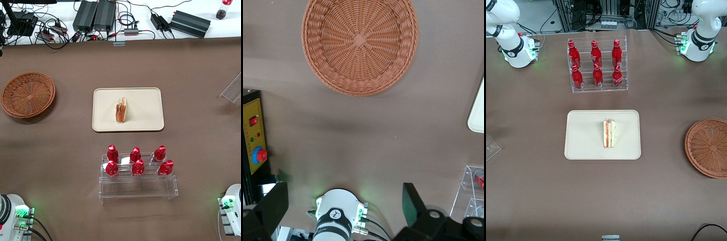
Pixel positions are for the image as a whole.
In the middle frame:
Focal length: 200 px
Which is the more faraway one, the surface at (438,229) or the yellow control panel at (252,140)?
My answer is the yellow control panel at (252,140).
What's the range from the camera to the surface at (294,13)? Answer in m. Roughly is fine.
It's 0.53 metres away.
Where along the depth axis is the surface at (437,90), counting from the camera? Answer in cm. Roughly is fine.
I'd say 57 centimetres.
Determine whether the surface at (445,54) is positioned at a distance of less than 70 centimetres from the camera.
Yes
